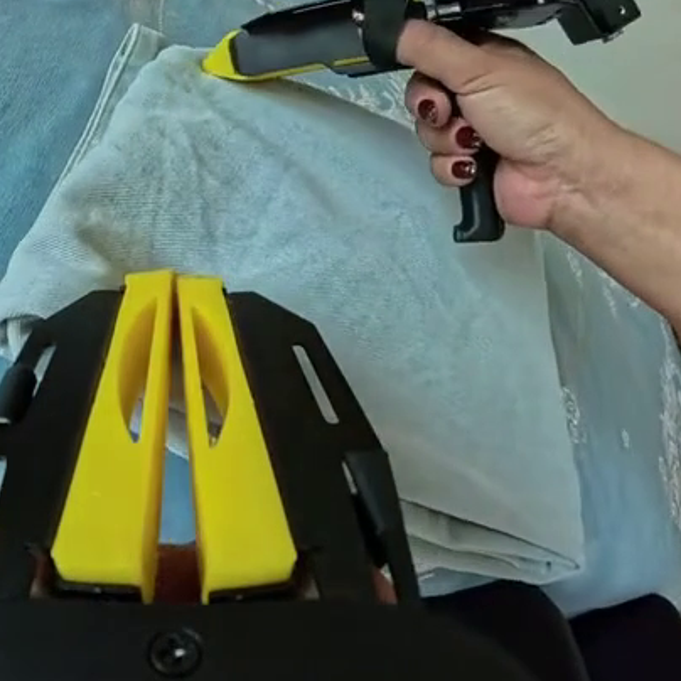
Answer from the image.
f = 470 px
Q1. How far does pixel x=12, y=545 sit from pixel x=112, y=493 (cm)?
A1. approximately 1.8 cm

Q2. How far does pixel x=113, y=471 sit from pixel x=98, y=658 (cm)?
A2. approximately 3.1 cm

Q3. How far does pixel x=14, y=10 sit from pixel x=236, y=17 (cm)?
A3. approximately 27.1 cm

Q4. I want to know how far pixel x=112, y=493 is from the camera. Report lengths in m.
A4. approximately 0.066 m

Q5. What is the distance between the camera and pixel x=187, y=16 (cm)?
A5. approximately 42.0 cm

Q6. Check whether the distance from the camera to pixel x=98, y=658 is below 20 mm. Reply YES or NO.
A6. NO

